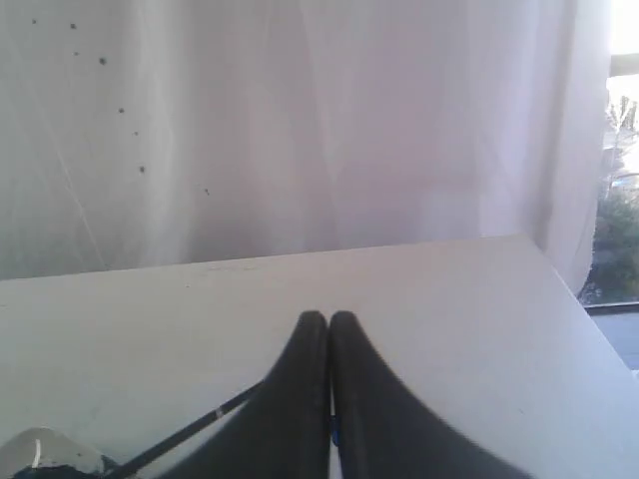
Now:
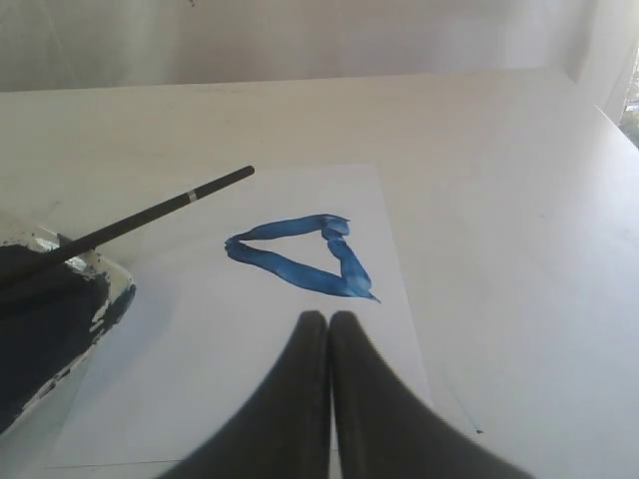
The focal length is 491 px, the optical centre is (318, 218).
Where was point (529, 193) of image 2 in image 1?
[509, 387]
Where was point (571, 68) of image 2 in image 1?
[538, 232]
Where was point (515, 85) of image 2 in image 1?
[490, 260]
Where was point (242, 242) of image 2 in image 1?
hidden
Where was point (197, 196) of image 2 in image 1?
[223, 412]
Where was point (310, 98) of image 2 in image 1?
[312, 277]
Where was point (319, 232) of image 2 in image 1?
hidden
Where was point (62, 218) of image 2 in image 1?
[101, 428]
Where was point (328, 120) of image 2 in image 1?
[330, 303]
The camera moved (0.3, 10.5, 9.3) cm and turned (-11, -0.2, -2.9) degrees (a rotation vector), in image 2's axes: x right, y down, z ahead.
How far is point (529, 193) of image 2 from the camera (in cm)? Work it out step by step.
Same point in image 1: (509, 387)
Lens distortion: small
Without the rotation = (509, 387) rotated by (11, 0.2, 2.9) degrees = (496, 296)
Shift in y = 296 - 193 = 103 px
Pixels from centre = 296 - 218 = 78 px
Depth = (focal length * move down - pixels from centre * move ahead) / shift = (491 * 10.5 - 78 * 9.3) / 103 = (5155.5 - 725.4) / 103 = 4430.1 / 103 = 43.0 cm
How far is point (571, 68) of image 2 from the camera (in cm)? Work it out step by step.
Same point in image 1: (538, 232)
Lens distortion: small
Without the rotation = (538, 232) rotated by (11, 0.2, 2.9) degrees = (544, 148)
Shift in y = 148 - 68 = 80 px
Pixels from centre = 148 - 218 = -70 px
Depth = (focal length * move down - pixels from centre * move ahead) / shift = (491 * 10.5 - (-70) * 9.3) / 80 = (5155.5 - (-651)) / 80 = 5806.5 / 80 = 72.6 cm
